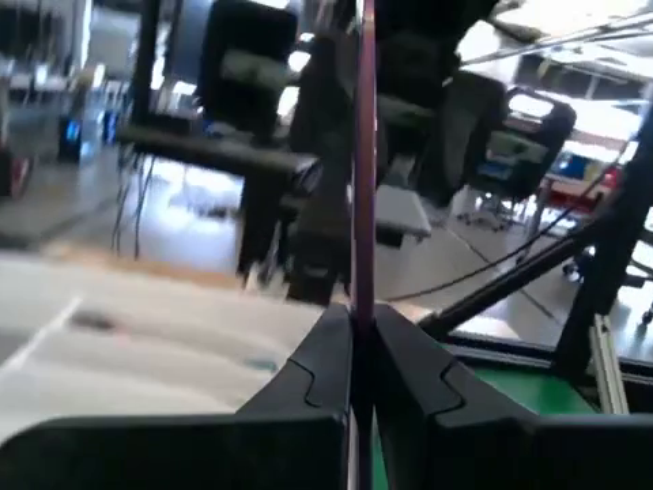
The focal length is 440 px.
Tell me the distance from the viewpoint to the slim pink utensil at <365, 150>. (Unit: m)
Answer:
0.097 m
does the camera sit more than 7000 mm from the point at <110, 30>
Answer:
no
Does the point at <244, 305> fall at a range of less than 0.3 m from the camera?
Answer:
no
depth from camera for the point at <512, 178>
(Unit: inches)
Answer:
9.5 in
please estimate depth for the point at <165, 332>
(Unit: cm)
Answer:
44.6 cm
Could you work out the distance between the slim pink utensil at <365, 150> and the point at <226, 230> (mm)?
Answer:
3542 mm
